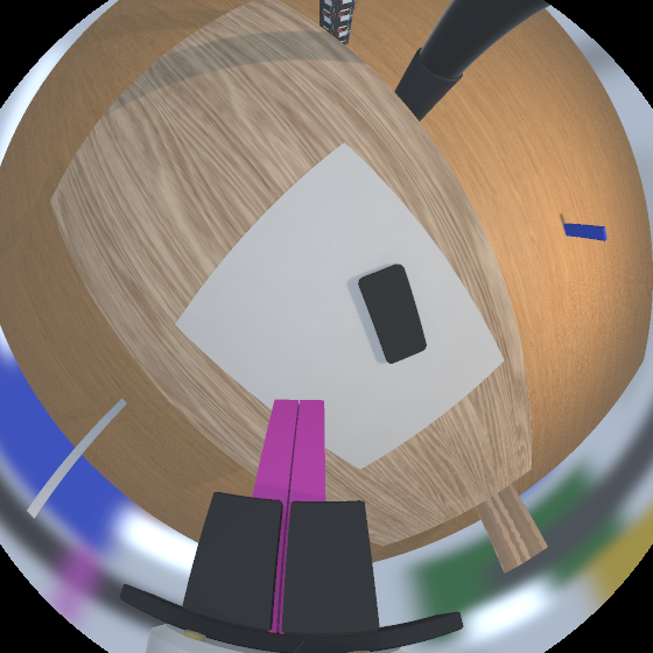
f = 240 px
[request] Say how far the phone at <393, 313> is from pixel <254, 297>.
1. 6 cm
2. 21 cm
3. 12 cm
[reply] 2.
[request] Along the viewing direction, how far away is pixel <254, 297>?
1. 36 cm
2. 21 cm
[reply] 1.
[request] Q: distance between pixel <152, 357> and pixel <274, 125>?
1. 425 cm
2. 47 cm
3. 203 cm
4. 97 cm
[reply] 2.
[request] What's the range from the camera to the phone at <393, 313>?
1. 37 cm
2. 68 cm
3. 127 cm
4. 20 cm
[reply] 1.
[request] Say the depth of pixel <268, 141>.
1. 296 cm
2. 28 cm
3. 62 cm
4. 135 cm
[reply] 2.
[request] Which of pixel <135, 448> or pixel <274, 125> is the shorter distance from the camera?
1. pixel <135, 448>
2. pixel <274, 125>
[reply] 2.
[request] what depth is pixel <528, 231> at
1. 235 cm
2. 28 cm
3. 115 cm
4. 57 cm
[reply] 3.
